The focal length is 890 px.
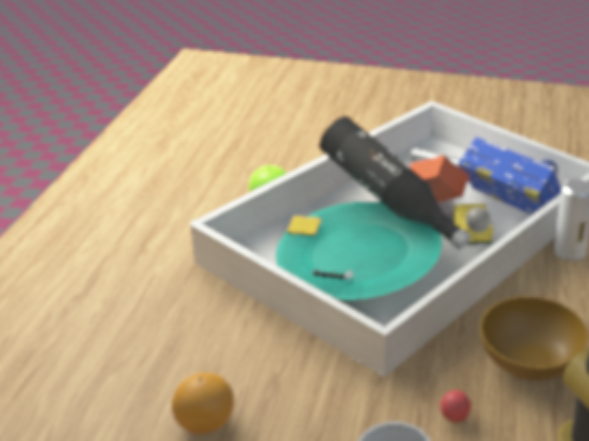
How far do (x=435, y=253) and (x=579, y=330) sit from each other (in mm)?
265

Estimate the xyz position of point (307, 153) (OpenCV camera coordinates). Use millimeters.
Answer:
(25, -132, 1771)

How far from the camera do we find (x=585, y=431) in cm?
103.9

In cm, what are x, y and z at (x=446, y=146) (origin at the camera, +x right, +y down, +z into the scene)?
(30.2, -14.8, 176.9)

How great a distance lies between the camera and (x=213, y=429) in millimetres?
1153

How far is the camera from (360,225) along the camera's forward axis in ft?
4.906

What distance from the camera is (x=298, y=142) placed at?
1.809 meters

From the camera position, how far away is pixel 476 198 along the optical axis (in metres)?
1.603

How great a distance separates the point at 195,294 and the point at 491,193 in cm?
54.9

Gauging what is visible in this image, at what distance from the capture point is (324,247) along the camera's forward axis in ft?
4.786

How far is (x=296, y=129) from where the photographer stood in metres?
1.856

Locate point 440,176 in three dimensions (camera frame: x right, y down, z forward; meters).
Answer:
(0.244, -0.073, 1.495)

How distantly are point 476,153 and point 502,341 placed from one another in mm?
410

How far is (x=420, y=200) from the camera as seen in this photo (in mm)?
1416

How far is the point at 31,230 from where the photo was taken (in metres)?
1.584
